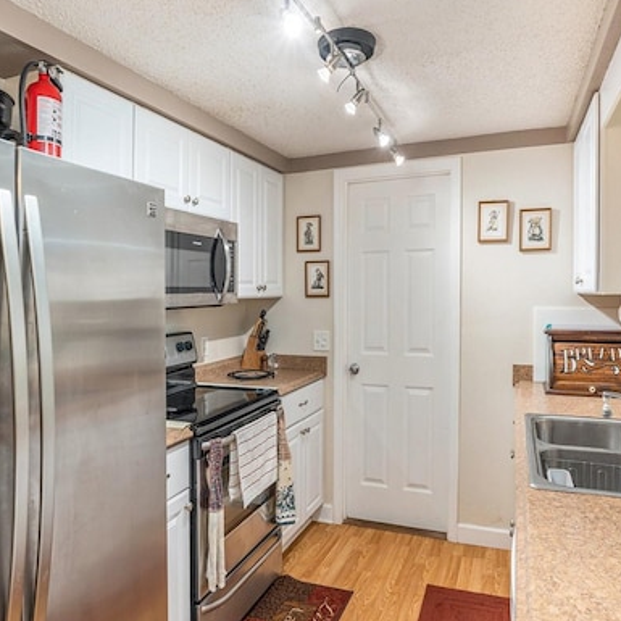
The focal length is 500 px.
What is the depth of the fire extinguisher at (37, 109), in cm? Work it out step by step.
Endpoints: (41, 60), (40, 152)
Actual size ≈ 27.7 cm
Size in pixels = √((41 − 40)² + (152 − 60)²) = 92 px
Distance from the camera = focal length × actual size ÷ size in pixels = 500 × 27.7 ÷ 92 = 150.5 cm
